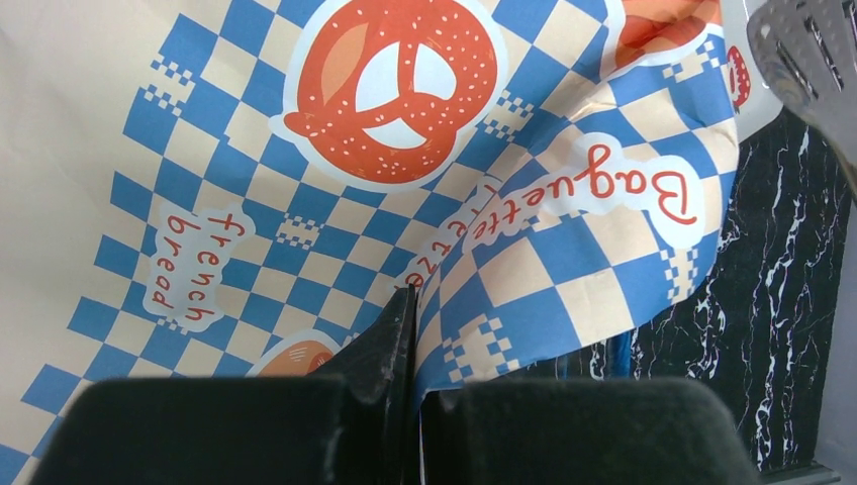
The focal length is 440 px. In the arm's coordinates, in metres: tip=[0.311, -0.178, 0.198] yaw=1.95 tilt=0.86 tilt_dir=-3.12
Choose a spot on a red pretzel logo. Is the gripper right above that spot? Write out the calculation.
Red pretzel logo: pixel (411, 32)
Spot straight below the gripper: (325, 252)
Error right in the image ≈ -0.005 m, ignoring height (the point only appears right of the landing spot because of the viewpoint)
Error up in the image ≈ 0.084 m
Image right, in the arm's axes = (cos(yaw), sin(yaw)) = (cos(1.95), sin(1.95)) = (-0.370, 0.929)
Image up, in the arm's axes = (-sin(yaw), cos(yaw)) = (-0.929, -0.370)
Move = error right * image right + error up * image up = -0.005 * (-0.370, 0.929) + 0.084 * (-0.929, -0.370) = (-0.076, -0.036) m
Goal = tip + move = (0.311, -0.178) + (-0.076, -0.036) = (0.235, -0.214) m
Distance to move = sqrt((-0.076)^2 + (-0.036)^2) = 0.084 m
Lined up (within 0.02 m)? 0.084 >= 0.02, so no
